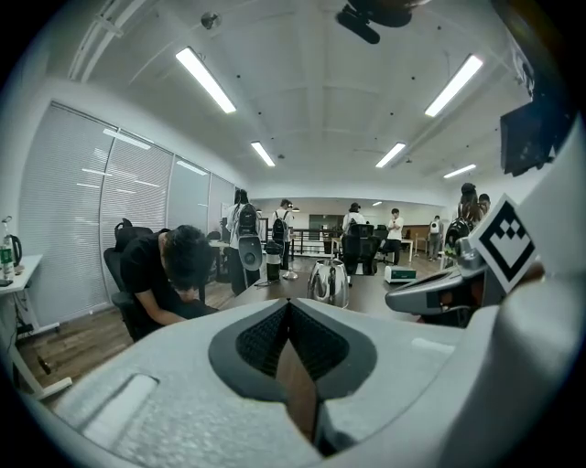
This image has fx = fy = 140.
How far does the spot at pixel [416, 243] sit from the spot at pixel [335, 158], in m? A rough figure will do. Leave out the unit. 4.6
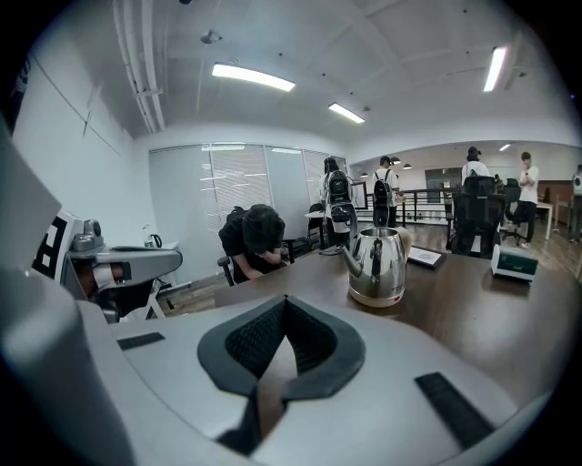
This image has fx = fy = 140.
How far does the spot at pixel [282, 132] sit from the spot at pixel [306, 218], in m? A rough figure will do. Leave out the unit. 2.1
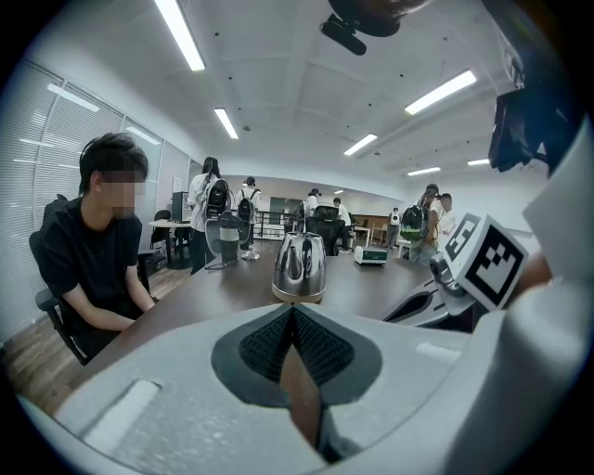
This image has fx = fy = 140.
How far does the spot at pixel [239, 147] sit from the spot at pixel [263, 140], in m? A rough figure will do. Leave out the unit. 0.8
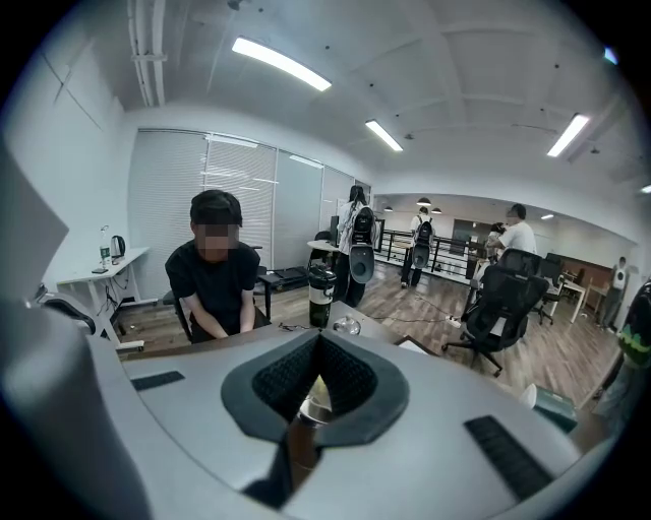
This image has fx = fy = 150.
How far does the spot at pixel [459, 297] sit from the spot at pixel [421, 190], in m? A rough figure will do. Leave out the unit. 2.7
